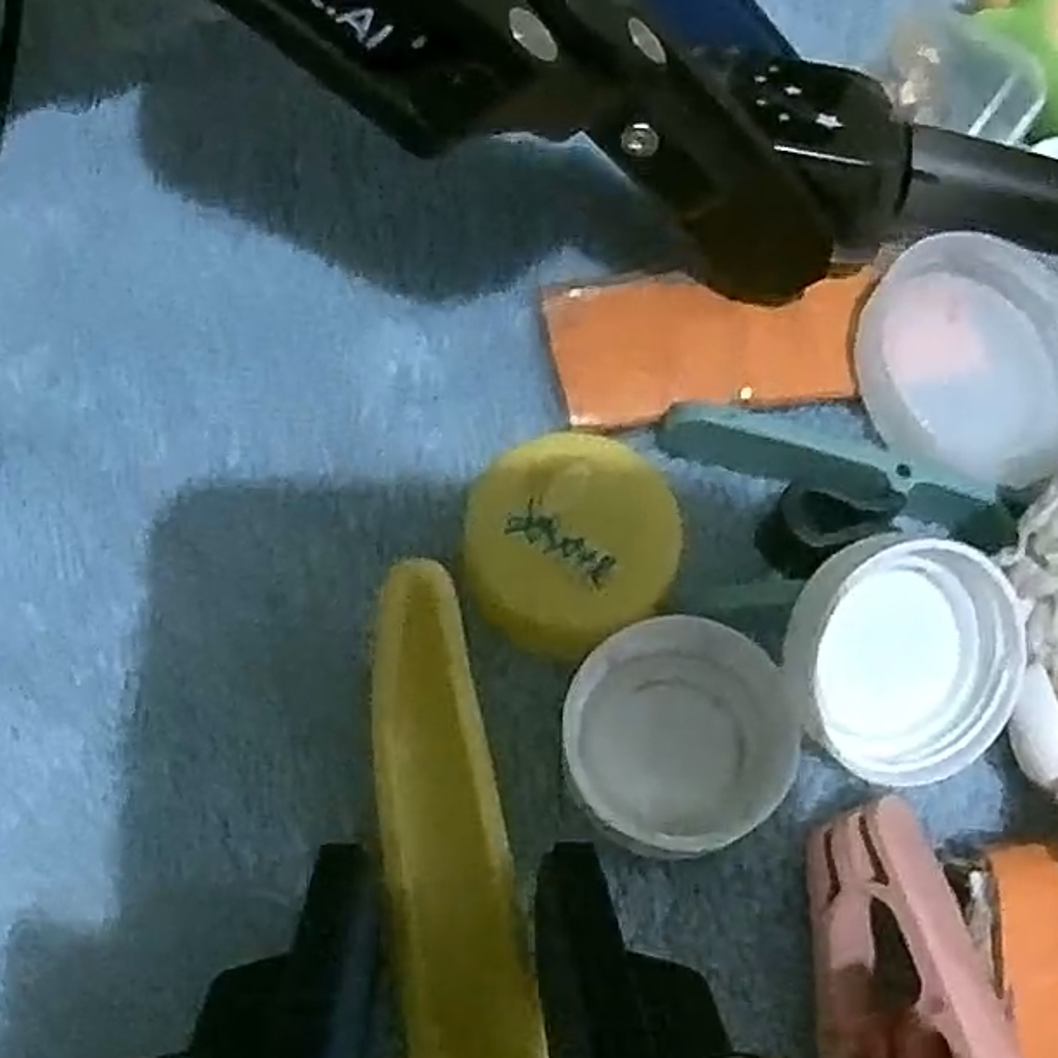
Query: After turning the image a quarter turn counterclockwise, would the pink clip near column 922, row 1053 sit above or below the yellow cap near column 575, row 537?
Result: above
Query: If you extend the line from the pink clip through the yellow cap near column 575, row 537 beyond the yellow cap near column 575, row 537, does it keep heading right or left horizontally?
Result: left
